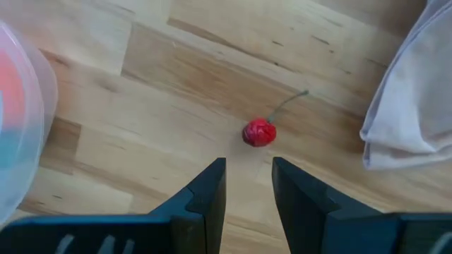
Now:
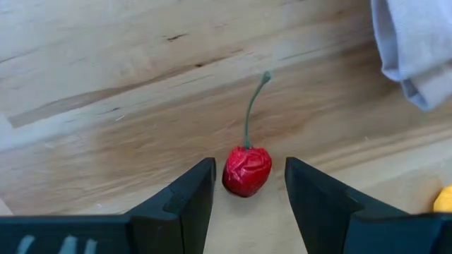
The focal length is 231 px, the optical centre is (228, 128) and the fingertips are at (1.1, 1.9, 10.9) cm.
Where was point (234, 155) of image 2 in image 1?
[258, 120]
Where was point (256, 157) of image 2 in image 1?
[270, 129]
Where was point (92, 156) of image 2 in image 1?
[188, 66]
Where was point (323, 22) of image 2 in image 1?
[348, 90]
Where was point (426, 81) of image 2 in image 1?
[375, 152]
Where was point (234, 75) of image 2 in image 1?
[288, 81]
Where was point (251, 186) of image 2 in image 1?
[258, 141]
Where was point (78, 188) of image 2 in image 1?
[165, 76]
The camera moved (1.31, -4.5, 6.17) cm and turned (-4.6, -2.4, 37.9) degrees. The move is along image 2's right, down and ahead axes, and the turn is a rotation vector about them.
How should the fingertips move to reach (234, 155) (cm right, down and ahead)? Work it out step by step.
Same point in image 1: (258, 120)
Lens distortion: small
Without the rotation = (258, 120) rotated by (4.6, 2.4, -37.9) degrees = (250, 82)
Parallax in y = 82 - 155 = -73 px
Pixels from centre = 82 - 128 = -46 px
Depth = (focal length × move down - pixels from centre × move ahead) / parallax = (231 × (-4.5) - (-46) × 6.17) / (-73) = (-1039.5 - (-283.82)) / (-73) = -755.68 / (-73) = 10.4 cm
Right of the camera = (x - centre x) × depth / focal length = (234 - 228) × 10.4 / 231 = 0.3 cm
Down from the camera = (y - centre y) × depth / focal length = (155 - 128) × 10.4 / 231 = 1.2 cm
From the fingertips = (right, down, depth) - fingertips = (0.3, 1.2, 10.4) - (1.1, 1.9, 10.9) = (-0.8, -0.7, -0.5) cm
Between the fingers? yes
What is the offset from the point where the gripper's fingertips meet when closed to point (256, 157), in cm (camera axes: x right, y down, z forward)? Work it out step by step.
Same point in image 1: (270, 129)
Lens distortion: small
Without the rotation = (270, 129) rotated by (4.6, 2.4, -37.9) degrees = (265, 82)
Parallax in y = 82 - 157 = -75 px
Pixels from centre = 82 - 128 = -46 px
Depth = (focal length × move down - pixels from centre × move ahead) / parallax = (231 × (-4.5) - (-46) × 6.17) / (-75) = (-1039.5 - (-283.82)) / (-75) = -755.68 / (-75) = 10.1 cm
Right of the camera = (x - centre x) × depth / focal length = (256 - 228) × 10.1 / 231 = 1.2 cm
Down from the camera = (y - centre y) × depth / focal length = (157 - 128) × 10.1 / 231 = 1.3 cm
From the fingertips = (right, down, depth) - fingertips = (1.2, 1.3, 10.1) - (1.1, 1.9, 10.9) = (0.1, -0.6, -0.8) cm
Between the fingers? yes
